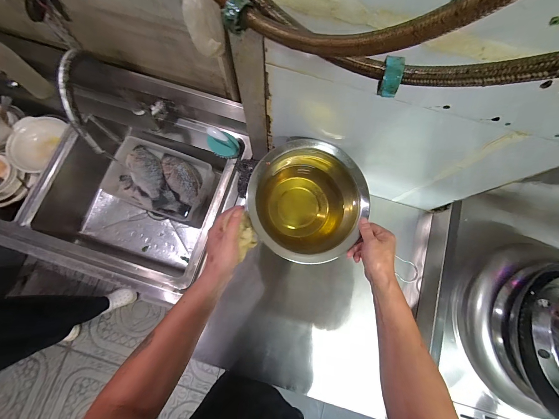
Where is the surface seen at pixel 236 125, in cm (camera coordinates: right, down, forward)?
(-14.5, -28.0, 82.1)

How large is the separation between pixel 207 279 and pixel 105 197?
2.507 ft

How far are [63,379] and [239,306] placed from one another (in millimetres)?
1335

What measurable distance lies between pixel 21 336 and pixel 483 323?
6.081 feet

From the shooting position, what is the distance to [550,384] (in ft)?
1.748

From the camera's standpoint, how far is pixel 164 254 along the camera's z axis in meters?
0.924

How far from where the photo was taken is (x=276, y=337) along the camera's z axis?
0.682m

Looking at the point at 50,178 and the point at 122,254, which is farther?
the point at 122,254

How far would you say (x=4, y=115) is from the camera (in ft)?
3.021

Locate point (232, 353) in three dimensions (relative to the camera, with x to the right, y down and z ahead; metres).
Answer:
(-0.127, 0.390, 0.660)

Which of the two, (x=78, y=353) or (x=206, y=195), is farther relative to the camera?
(x=78, y=353)

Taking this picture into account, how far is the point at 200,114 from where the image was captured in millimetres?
785

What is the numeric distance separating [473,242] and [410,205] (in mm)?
200

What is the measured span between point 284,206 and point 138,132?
0.700 meters

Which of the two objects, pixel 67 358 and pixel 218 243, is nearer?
pixel 218 243

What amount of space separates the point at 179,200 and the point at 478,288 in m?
0.992

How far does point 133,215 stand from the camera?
0.960 metres

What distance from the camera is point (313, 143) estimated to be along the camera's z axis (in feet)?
1.810

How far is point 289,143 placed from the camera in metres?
0.548

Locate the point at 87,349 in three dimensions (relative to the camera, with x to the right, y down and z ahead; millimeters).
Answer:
(-1053, 771, 1337)

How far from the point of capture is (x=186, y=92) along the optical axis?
28.56 inches

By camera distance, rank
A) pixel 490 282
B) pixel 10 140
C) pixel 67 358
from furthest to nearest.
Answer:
1. pixel 67 358
2. pixel 10 140
3. pixel 490 282

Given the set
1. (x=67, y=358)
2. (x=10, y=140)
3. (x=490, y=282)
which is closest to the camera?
(x=490, y=282)
